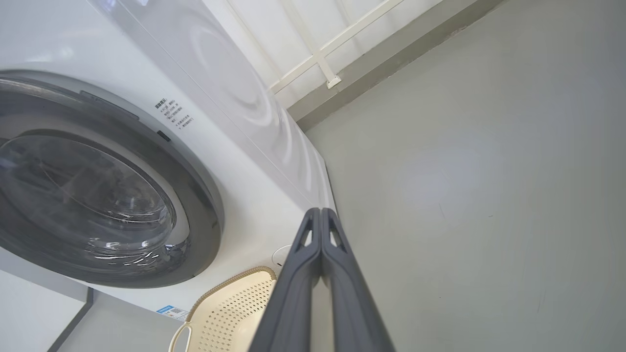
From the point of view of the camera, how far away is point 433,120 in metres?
0.684

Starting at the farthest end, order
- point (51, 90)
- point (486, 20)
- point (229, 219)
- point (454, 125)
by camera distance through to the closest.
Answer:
point (486, 20) → point (454, 125) → point (229, 219) → point (51, 90)

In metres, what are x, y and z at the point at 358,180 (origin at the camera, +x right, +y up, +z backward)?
(0.139, -0.018, -0.707)

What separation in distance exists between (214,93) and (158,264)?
367 mm

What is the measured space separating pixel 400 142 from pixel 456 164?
0.187 m

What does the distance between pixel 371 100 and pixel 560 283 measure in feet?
2.595

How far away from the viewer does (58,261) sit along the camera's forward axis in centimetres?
46.9

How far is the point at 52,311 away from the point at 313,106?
1.753m

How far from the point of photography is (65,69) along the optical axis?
28.5 cm

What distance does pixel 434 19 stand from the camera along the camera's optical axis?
3.187 feet

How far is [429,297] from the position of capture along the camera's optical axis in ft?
1.330

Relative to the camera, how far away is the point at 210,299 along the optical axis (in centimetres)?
57.1

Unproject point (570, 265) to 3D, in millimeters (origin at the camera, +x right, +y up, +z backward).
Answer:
(373, -132, -321)

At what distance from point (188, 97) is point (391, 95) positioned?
770 mm

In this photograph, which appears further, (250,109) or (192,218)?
(250,109)

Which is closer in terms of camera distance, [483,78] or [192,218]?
[192,218]

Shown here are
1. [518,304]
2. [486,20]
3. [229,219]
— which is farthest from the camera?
[486,20]

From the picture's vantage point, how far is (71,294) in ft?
4.018

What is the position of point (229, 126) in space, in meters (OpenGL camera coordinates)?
(-0.132, 0.076, -0.380)

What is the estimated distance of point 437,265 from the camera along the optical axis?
1.414 ft

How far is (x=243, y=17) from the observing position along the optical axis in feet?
3.065

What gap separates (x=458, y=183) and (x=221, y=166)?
48.5 centimetres

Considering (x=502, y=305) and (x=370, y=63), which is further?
(x=370, y=63)
